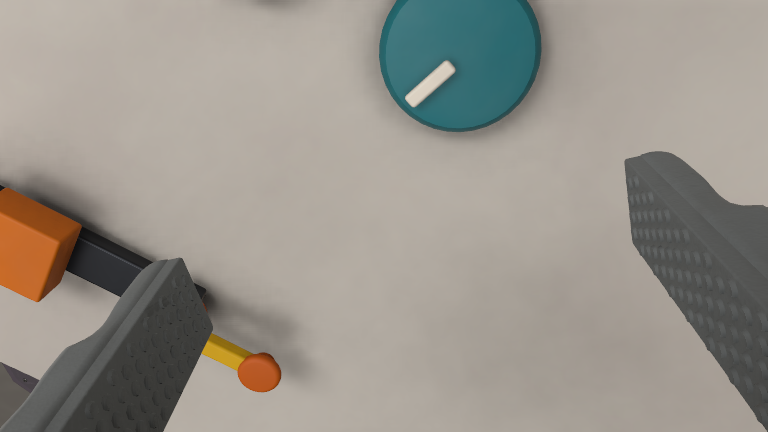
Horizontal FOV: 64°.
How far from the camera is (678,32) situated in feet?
1.048

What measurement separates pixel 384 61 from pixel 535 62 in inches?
3.05

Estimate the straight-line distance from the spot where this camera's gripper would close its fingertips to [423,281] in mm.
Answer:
251

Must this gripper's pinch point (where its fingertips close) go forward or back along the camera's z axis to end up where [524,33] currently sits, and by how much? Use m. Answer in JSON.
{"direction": "forward", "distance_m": 0.159}

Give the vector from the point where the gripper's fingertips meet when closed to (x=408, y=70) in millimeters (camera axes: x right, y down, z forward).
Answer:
(8, -83, 170)

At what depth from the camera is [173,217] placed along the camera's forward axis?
1.275 ft

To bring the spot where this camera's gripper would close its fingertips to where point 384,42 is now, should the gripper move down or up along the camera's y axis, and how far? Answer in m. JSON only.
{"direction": "up", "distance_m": 0.098}

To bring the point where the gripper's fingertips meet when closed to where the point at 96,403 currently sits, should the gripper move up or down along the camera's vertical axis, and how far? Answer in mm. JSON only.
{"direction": "down", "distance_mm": 24}

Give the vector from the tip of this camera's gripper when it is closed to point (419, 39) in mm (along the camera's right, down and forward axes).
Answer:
(13, -97, 163)

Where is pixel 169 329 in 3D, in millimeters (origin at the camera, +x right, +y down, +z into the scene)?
(-48, 25, 136)

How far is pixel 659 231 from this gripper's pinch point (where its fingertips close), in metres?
0.056

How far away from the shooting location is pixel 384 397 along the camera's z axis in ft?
1.429

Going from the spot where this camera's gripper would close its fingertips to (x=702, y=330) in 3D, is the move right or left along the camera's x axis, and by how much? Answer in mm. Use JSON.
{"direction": "right", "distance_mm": 52}

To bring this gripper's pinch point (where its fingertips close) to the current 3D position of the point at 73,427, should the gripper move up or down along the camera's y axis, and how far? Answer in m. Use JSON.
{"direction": "down", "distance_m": 0.026}

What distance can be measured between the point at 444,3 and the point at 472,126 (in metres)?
0.065

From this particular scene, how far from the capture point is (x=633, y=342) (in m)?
0.400

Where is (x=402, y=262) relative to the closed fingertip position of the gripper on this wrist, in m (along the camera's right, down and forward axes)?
(0.007, 0.021, 0.243)

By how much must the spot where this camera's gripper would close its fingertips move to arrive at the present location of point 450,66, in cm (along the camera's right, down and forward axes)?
(2.9, -8.4, 16.4)

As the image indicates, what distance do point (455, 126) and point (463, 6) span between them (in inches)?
2.42

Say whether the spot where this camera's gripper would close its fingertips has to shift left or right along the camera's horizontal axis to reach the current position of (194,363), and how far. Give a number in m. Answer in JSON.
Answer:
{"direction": "left", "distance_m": 0.049}
